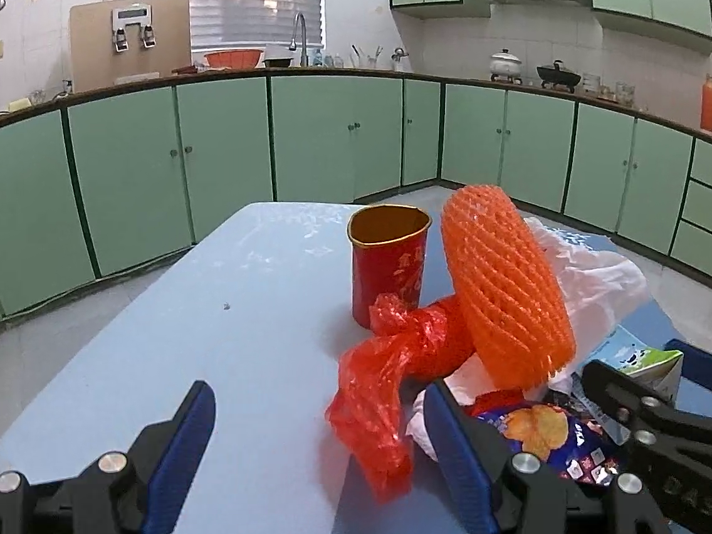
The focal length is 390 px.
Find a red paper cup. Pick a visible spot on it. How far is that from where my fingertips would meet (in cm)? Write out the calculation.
Where the fingertips would meet: at (320, 394), depth: about 13.1 cm
Red paper cup: at (388, 265), depth: about 25.8 cm
Forward = object depth - fingertip depth = 25.8 - 13.1 = 12.7 cm
Right of the fingertips: about 4.6 cm
Down from the fingertips: about -5.4 cm
Total distance = sqrt(forward^2 + right^2 + down^2) = sqrt(12.7^2 + 4.6^2 + (-5.4)^2) = 14.5 cm
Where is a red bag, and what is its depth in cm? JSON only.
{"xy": [381, 384], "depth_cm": 17.5}
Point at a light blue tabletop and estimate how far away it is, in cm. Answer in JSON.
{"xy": [224, 359], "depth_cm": 27.5}
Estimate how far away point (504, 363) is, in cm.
18.8
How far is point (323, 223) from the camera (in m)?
0.50
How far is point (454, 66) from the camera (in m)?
2.62
